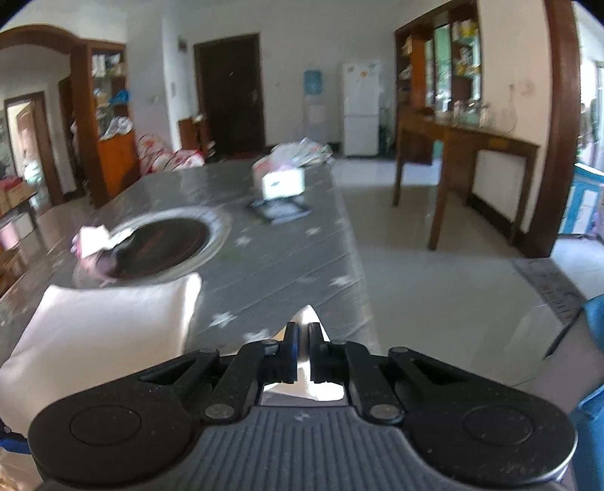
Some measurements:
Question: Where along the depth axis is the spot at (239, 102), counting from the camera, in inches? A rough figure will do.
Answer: About 150 in from the camera.

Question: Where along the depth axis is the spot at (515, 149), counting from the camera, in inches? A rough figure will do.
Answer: About 49 in from the camera.

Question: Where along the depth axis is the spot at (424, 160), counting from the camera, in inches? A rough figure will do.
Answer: About 136 in from the camera.

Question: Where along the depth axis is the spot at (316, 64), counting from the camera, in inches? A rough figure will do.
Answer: About 136 in from the camera.

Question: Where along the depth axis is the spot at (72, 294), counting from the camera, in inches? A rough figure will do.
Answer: About 13 in from the camera.

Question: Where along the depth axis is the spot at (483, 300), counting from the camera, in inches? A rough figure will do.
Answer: About 49 in from the camera.

